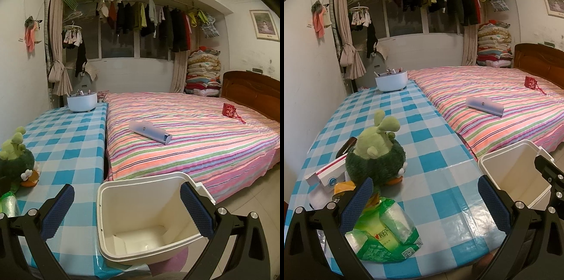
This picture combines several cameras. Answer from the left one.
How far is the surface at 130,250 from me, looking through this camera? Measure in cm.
31 cm
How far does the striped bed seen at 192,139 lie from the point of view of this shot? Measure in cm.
48 cm
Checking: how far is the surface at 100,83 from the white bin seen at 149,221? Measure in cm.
271 cm
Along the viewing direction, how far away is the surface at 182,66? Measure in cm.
250 cm
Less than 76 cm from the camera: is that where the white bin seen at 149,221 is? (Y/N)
Y
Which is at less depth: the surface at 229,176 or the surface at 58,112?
The surface at 229,176
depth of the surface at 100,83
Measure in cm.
250 cm
